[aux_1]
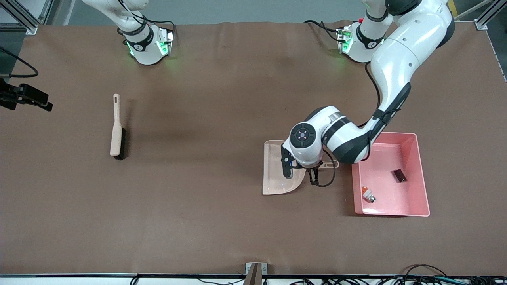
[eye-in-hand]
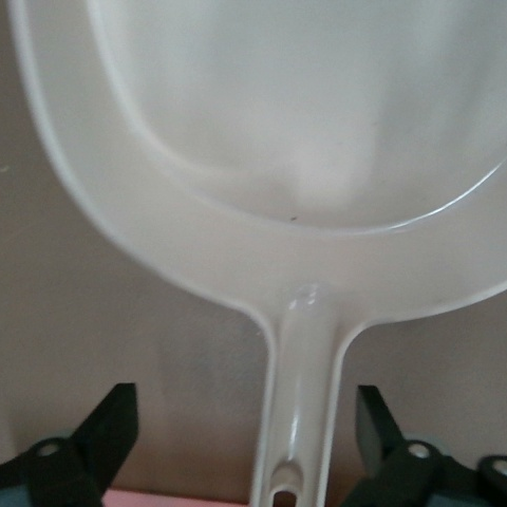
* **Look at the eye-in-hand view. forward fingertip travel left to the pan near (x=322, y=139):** 0.04 m
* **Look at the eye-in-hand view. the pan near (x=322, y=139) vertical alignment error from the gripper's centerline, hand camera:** up by 0.11 m
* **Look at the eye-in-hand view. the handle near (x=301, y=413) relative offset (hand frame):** right by 0.02 m, down by 0.00 m, forward by 0.01 m
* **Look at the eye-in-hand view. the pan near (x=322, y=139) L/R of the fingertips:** right
